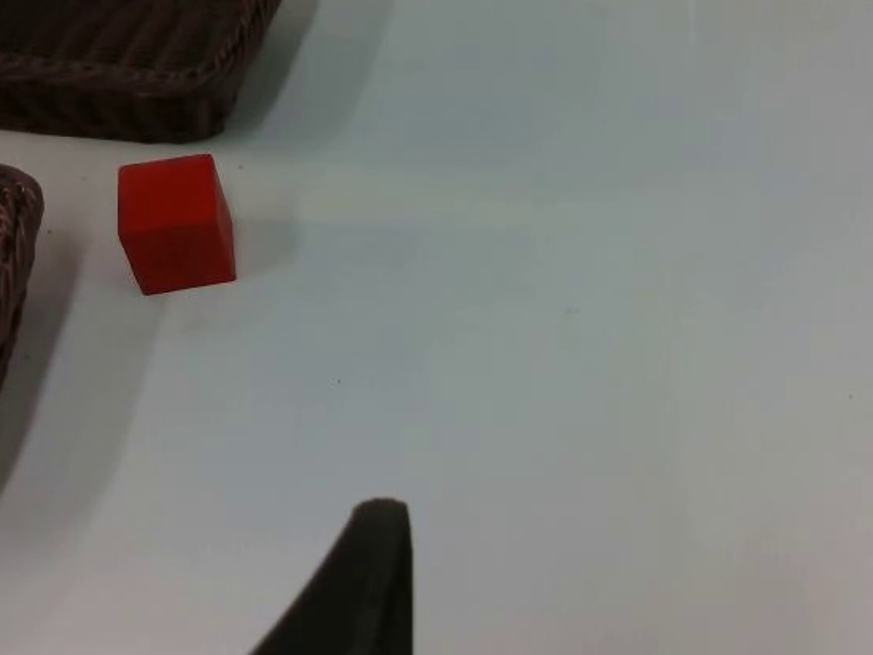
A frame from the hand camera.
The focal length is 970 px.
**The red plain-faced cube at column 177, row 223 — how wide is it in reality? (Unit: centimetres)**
From the image, the width of the red plain-faced cube at column 177, row 223 is estimated at 5.6 cm.

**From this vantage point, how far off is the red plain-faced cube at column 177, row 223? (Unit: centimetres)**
The red plain-faced cube at column 177, row 223 lies at roughly 46.9 cm from the camera.

